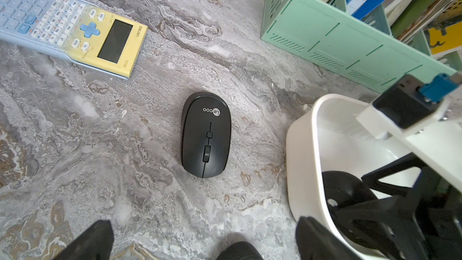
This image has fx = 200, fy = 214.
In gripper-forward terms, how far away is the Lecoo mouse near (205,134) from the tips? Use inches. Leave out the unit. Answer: 4.6
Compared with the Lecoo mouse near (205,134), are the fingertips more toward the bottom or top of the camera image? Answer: Bottom
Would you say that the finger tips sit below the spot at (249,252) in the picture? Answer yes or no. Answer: No
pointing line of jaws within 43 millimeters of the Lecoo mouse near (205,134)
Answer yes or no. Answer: Yes
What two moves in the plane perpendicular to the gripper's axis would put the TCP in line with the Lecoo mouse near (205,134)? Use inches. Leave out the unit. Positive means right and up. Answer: (0.1, -1.1)
